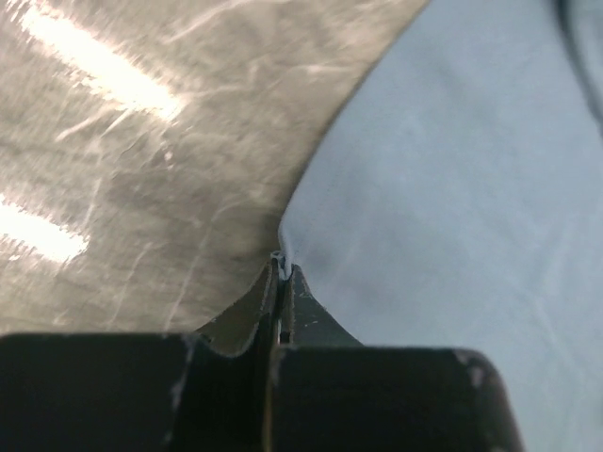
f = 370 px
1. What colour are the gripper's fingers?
The gripper's fingers are black.
2. Point column 415, row 14 vs point column 466, row 186: is the first one nearer the camera?
Yes
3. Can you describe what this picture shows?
A black gripper is pinching the edge of a blue-grey cloth lying on a shiny, brownish-grey marble-patterned surface.
4. Is point column 258, row 195 farther from the camera than point column 533, row 194?
No
5. Judge whether point column 298, row 323 lies more than 12 cm away from the camera.
No
6. Please report the distance between the lens and the shirt located at column 452, row 188. In cm, please. Use a full sentence.
Relative to the camera, the shirt located at column 452, row 188 sits at a depth of 21.7 cm.
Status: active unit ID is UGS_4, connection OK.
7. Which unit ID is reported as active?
The active unit ID is UGS_4.
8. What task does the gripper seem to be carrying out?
Handling a piece of fabric
